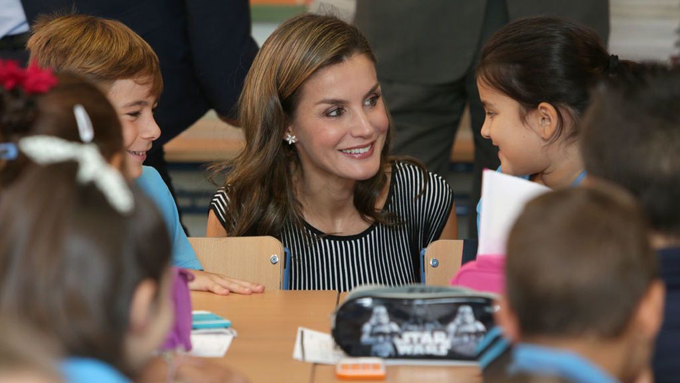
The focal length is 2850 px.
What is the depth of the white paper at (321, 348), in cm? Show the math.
Edge pixels: (294, 344), (343, 355)
True span ≈ 6.1 cm
Span in pixels = √((343 - 294)² + (355 - 344)²) = 50 px
Depth = focal length · true span / span in pixels = 2850 · 6.1 / 50 = 347.7 cm
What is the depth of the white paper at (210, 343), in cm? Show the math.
Edge pixels: (190, 335), (236, 335)
True span ≈ 5.5 cm
Span in pixels = 236 - 190 = 46 px
Depth = focal length · true span / span in pixels = 2850 · 5.5 / 46 = 340.8 cm
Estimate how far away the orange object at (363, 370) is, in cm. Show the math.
Edge pixels: (335, 368), (386, 369)
True span ≈ 5.9 cm
Span in pixels = √((386 - 335)² + (369 - 368)²) = 51 px
Depth = focal length · true span / span in pixels = 2850 · 5.9 / 51 = 329.7 cm
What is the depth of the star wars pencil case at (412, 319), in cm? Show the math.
Edge pixels: (332, 320), (494, 325)
True span ≈ 19.1 cm
Span in pixels = √((494 - 332)² + (325 - 320)²) = 162 px
Depth = focal length · true span / span in pixels = 2850 · 19.1 / 162 = 336.0 cm
